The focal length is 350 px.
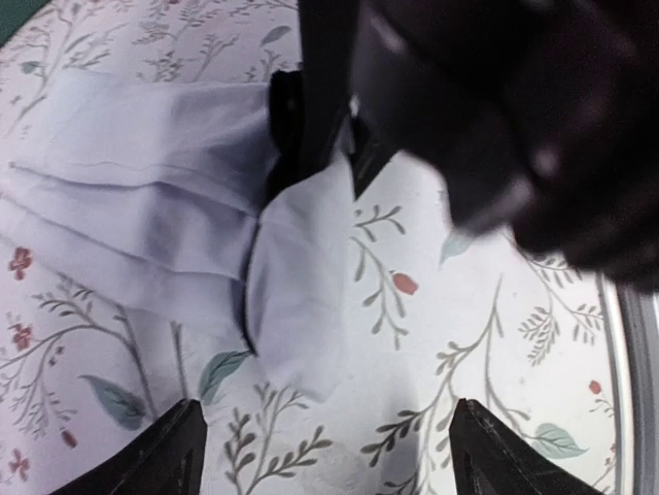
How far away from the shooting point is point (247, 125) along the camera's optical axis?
13.3cm

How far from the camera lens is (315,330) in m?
0.08

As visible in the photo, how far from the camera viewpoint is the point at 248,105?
140 mm

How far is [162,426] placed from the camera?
0.07m

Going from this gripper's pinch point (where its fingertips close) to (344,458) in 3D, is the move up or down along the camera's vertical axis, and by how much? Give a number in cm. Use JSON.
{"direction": "down", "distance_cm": 2.2}

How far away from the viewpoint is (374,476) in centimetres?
10.3

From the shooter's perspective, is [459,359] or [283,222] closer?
[283,222]

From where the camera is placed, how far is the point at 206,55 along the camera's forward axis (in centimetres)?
17.4

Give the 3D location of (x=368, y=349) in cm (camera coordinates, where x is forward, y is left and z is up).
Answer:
(12.1, -1.5, -3.8)

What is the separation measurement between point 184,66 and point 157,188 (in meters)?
0.10

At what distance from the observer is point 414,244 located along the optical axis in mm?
137

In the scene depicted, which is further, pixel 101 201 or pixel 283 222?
pixel 101 201

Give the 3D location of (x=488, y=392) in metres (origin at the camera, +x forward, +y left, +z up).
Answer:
(0.116, -0.061, -0.057)

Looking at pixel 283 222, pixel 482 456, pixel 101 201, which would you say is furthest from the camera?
pixel 101 201

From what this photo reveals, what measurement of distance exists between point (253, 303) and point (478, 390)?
0.09m

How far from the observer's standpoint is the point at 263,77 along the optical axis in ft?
0.55

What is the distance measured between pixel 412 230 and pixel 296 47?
0.408 feet

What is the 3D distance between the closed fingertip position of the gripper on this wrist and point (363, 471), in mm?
32

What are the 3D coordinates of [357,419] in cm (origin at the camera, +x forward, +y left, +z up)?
(11.1, -1.1, -6.1)

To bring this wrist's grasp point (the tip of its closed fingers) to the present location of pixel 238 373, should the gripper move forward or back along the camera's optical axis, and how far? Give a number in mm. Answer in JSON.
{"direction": "forward", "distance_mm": 21}

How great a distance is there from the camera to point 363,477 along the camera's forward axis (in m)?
0.10

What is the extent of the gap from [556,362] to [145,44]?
0.923 feet

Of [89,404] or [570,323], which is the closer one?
[89,404]

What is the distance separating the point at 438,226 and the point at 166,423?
121mm

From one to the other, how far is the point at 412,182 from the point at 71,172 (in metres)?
0.15

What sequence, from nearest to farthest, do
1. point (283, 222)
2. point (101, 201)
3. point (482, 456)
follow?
point (482, 456) < point (283, 222) < point (101, 201)

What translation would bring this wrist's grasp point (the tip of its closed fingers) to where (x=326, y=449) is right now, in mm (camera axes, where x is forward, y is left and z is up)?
(13, 0, -19)
